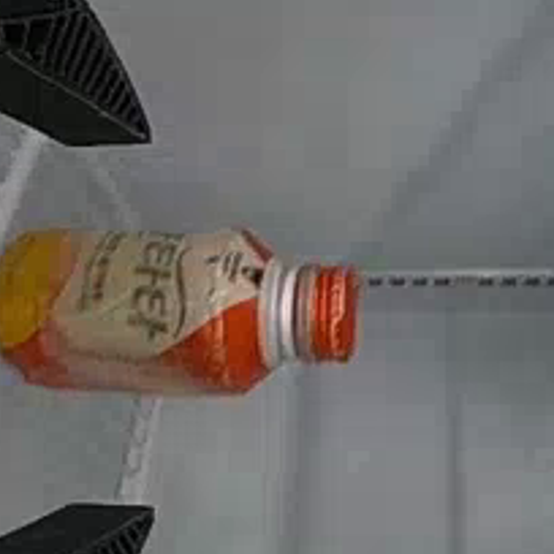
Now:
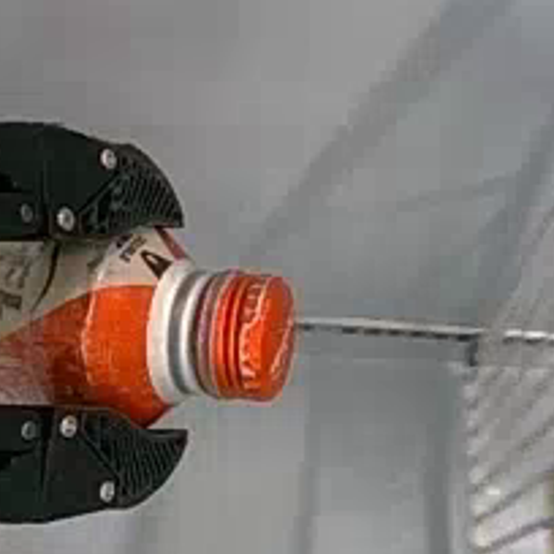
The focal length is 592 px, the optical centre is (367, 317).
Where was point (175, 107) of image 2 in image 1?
[337, 51]
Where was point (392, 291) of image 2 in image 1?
[531, 234]
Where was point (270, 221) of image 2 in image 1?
[416, 165]
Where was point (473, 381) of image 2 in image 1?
out of view
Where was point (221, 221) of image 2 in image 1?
[369, 170]
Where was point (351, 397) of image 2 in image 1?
[488, 349]
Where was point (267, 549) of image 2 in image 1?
[421, 496]
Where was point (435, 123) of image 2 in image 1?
out of view
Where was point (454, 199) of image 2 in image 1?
out of view
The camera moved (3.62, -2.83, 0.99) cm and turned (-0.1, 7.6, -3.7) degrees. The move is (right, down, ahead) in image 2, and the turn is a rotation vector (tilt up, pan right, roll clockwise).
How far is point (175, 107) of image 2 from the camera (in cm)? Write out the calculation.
In image 1: (337, 51)
Lens distortion: small
Corrected for the turn = (337, 51) rotated by (0.1, -7.6, 3.7) degrees = (275, 42)
Shift in x = 275 − 175 = 100 px
Pixels from centre = 275 − 367 = -92 px
Depth = (focal length × move right − pixels from centre × move ahead) / shift = (592 × 3.62 − (-92) × 0.99) / 100 = (2143.04 − (-91.08)) / 100 = 2234.12 / 100 = 22.3 cm
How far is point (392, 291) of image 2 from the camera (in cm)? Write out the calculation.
In image 1: (531, 234)
Lens distortion: small
Corrected for the turn = (531, 234) rotated by (0.1, -7.6, 3.7) degrees = (454, 243)
Shift in x = 454 − 392 = 62 px
Pixels from centre = 454 − 367 = 87 px
Depth = (focal length × move right − pixels from centre × move ahead) / shift = (592 × 3.62 − 87 × 0.99) / 62 = (2143.04 − 86.13) / 62 = 2056.91 / 62 = 33.2 cm
